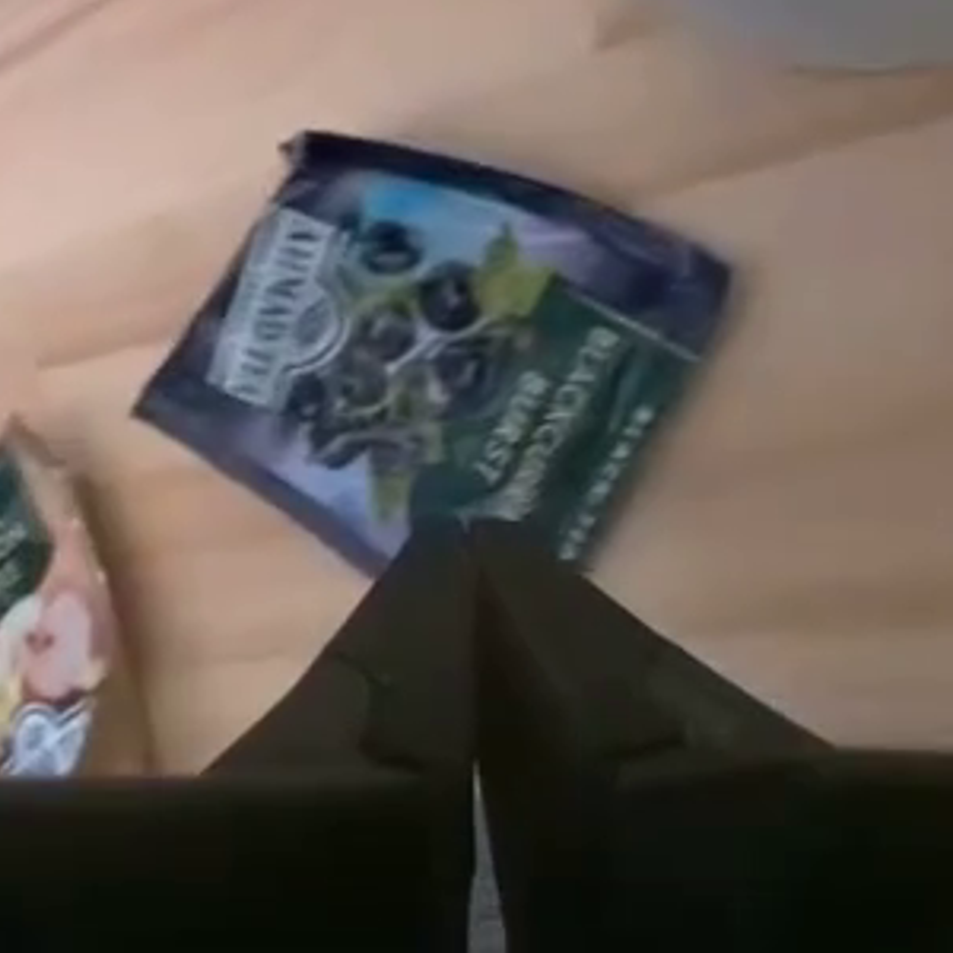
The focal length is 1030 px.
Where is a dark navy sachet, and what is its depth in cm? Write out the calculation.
Pixel: (436, 354)
Endpoints: (245, 243), (635, 468)
Span in pixels = sqrt((635 - 245)^2 + (468 - 243)^2) = 450 px
Real span: about 6.3 cm
Depth = focal length * real span / span in pixels = 1030 * 6.3 / 450 = 14.4 cm
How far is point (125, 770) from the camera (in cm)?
18.4
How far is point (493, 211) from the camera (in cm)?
14.3
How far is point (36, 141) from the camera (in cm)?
21.0
